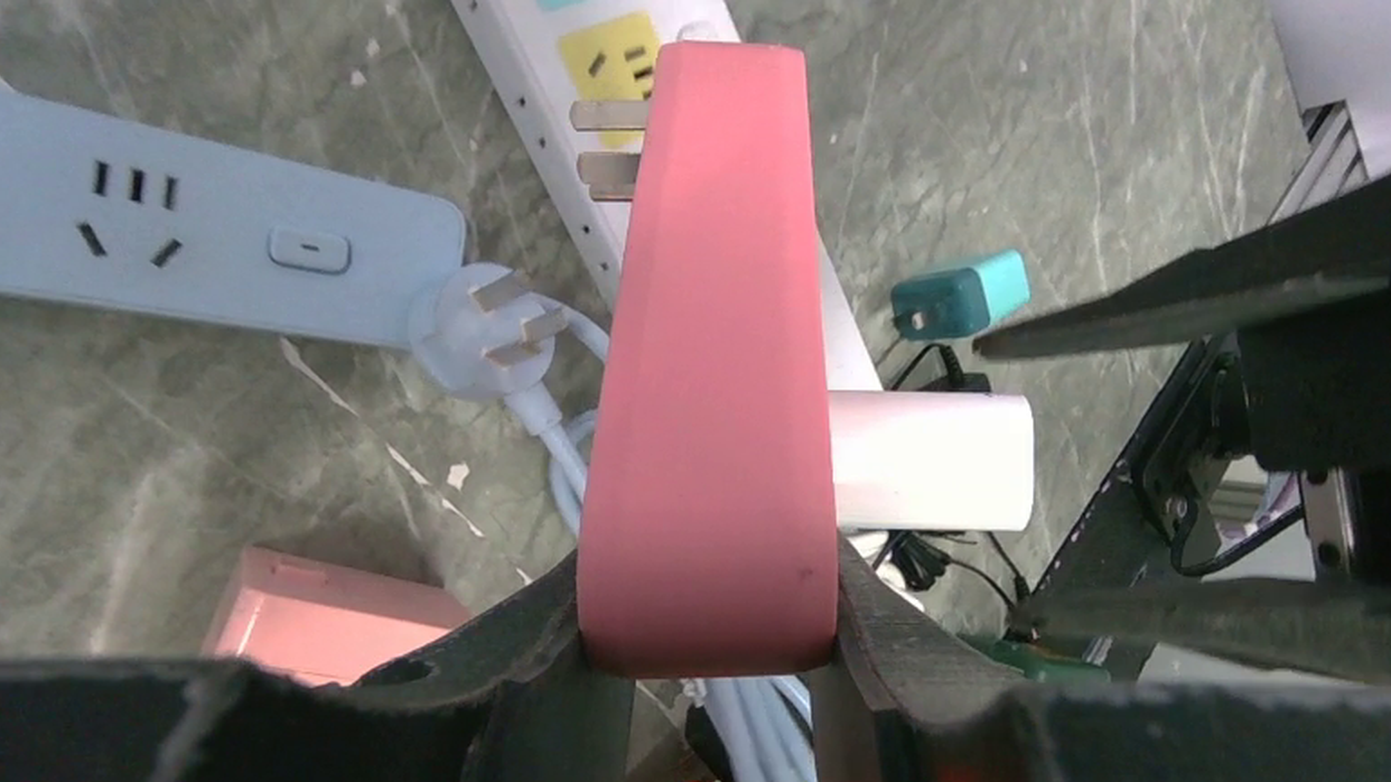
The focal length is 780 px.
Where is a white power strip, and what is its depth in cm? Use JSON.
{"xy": [165, 224], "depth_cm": 18.3}
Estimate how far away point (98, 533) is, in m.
0.201
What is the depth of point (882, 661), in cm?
8.0
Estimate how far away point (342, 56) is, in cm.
22.5
